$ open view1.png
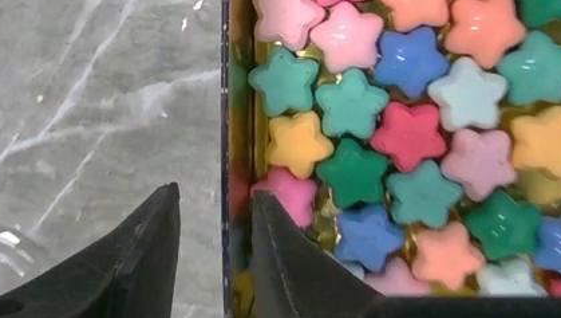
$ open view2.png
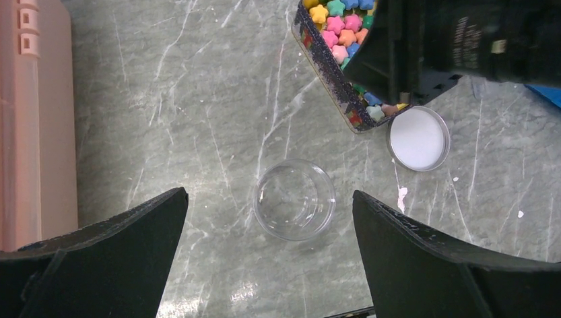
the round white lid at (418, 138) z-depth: 380 millimeters
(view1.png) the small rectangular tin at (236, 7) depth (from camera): 175 millimeters
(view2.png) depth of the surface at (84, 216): 311 millimeters
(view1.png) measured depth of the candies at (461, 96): 190 millimeters
